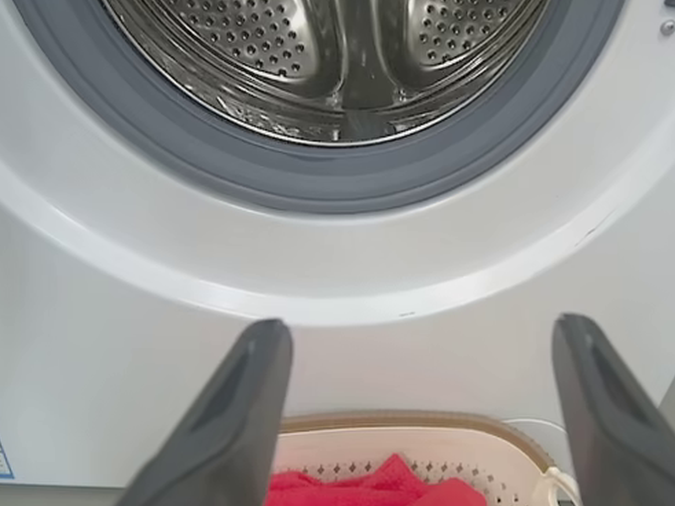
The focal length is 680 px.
Operator: how far away is the spot at pixel (459,194) from the camera in this shot
Report lengths in centimetres.
Robot: around 42.9 cm
Operator: Find the real distance, not the image one, between the spot at pixel (448,129) and the spot at pixel (238,128). Report lengths in centimetres.
Robot: around 13.4 cm
Operator: how far away is the spot at pixel (293,234) from the camera in this shot
Report lengths in centimetres.
Robot: around 45.1 cm
Operator: Say whether the spot at pixel (448,129) is located less than 90 cm from the camera that shot this.
Robot: yes
Operator: At what distance from the camera does the spot at pixel (238,128) appear in centimetres?
Robot: around 43.7 cm
Operator: What is the depth value of the spot at pixel (230,301) in centimetres?
Robot: around 47.2 cm
Operator: How far into the scene is the spot at pixel (297,191), counting from the camera in centimetres?
Robot: around 43.3 cm
Operator: Give me the range from the camera to the spot at pixel (46,156). Report lengths in centimetres.
Robot: around 41.8 cm
